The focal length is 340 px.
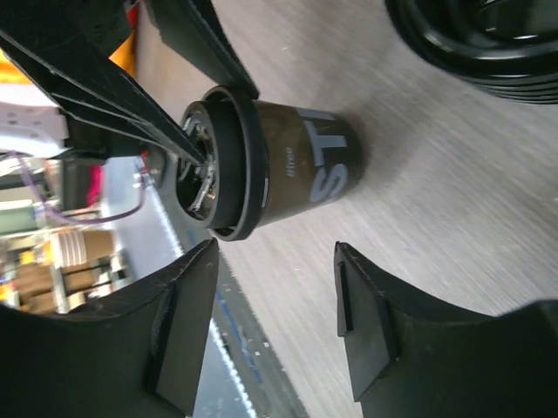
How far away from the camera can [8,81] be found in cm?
57.5

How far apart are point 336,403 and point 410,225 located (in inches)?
7.16

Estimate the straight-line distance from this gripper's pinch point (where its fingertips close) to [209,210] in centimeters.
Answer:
5.3

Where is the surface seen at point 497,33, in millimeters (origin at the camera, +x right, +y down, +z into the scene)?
(67, -54, 104)

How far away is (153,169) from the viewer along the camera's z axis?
0.575 m

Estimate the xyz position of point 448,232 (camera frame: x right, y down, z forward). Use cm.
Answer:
(9.6, 1.3, 19.3)

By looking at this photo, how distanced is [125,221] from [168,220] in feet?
1.037

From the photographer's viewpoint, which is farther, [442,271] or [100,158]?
[100,158]

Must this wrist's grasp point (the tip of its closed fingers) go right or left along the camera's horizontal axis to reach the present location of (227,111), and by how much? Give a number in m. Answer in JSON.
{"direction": "left", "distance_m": 0.023}

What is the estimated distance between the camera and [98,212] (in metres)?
1.060

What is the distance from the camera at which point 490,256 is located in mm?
177

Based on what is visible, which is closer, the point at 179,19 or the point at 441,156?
the point at 179,19

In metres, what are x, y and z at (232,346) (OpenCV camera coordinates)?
(-0.062, 0.178, 0.441)

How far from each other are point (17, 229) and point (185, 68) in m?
3.362

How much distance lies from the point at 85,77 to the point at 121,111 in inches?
1.11

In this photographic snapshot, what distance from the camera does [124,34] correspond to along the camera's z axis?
0.619ft

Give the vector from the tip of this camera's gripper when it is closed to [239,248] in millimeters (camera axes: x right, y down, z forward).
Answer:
(-44, 28, 244)

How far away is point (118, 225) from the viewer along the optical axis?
87.9cm

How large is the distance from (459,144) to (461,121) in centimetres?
1.2

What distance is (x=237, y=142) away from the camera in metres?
0.165

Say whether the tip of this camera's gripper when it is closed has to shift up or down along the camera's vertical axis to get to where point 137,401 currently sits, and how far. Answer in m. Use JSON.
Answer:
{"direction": "down", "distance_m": 0.024}

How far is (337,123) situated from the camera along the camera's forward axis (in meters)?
0.217

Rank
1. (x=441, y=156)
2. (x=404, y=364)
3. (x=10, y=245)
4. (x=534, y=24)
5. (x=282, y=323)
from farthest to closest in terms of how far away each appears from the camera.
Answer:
(x=10, y=245)
(x=282, y=323)
(x=441, y=156)
(x=534, y=24)
(x=404, y=364)

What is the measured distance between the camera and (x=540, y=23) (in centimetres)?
9.8

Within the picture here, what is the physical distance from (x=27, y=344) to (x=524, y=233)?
0.192 metres

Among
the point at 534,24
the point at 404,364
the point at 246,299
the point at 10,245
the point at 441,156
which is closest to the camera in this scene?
the point at 404,364
